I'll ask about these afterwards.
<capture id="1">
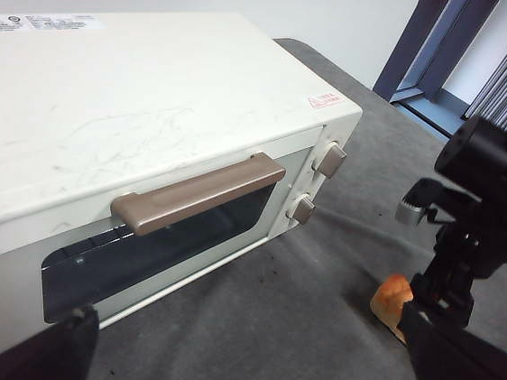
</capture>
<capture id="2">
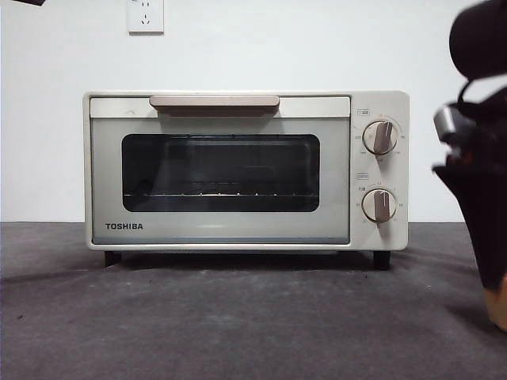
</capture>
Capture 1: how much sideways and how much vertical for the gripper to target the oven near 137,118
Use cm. Left: 8.0 cm, up: 3.5 cm
